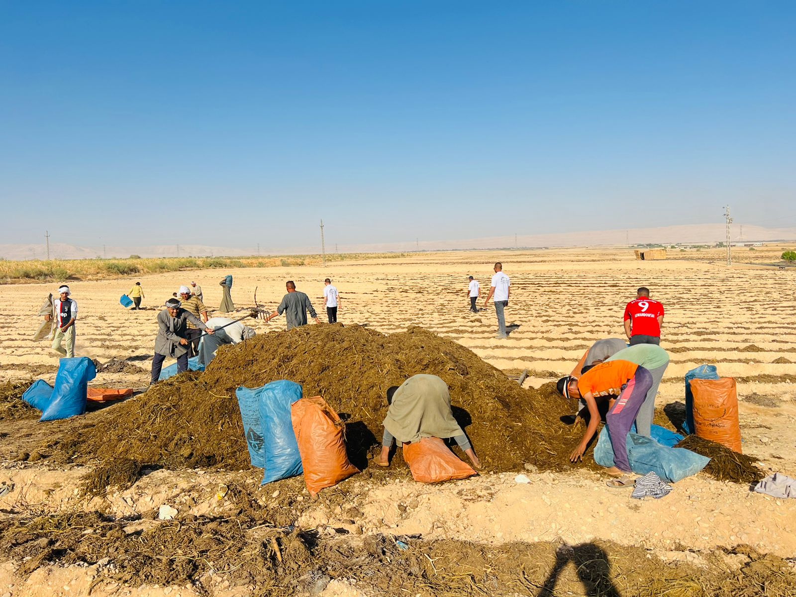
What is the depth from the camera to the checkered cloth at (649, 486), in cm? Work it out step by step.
Opposite edges: (633, 488), (672, 488)
Actual size parallel to the image plane ≈ 33.5 cm
Size in the image = 672 - 633 = 39 px
Focal length ≈ 510 px
Distance = focal length × actual size / size in the image = 510 × 33.5 / 39 = 438.1 cm
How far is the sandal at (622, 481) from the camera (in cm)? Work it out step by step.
Opposite edges: (606, 485), (635, 479)
Actual size parallel to the image plane ≈ 26.7 cm
Size in the image = √((635 - 606)² + (485 - 479)²) = 30 px
Distance = focal length × actual size / size in the image = 510 × 26.7 / 30 = 453.9 cm
